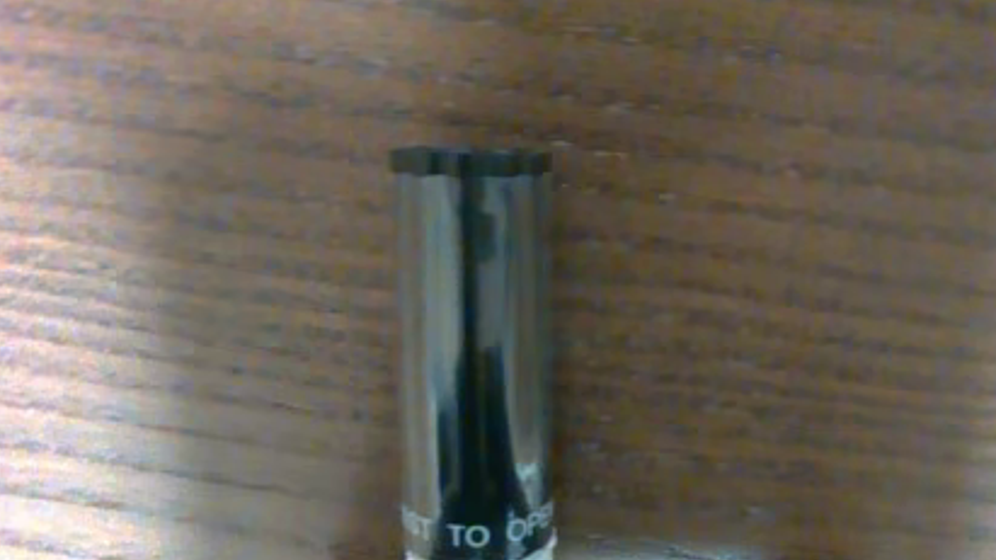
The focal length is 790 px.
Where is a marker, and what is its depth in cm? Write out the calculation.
Location: (476, 512)
Opposite edges: (403, 490), (548, 488)
Size in the image = √((548 - 403)² + (490 - 488)²) = 145 px
True size ≈ 1.4 cm
Distance = focal length × true size / size in the image = 790 × 1.4 / 145 = 7.6 cm
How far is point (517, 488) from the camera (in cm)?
7.4
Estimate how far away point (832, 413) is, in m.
0.086
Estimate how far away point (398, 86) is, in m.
0.076
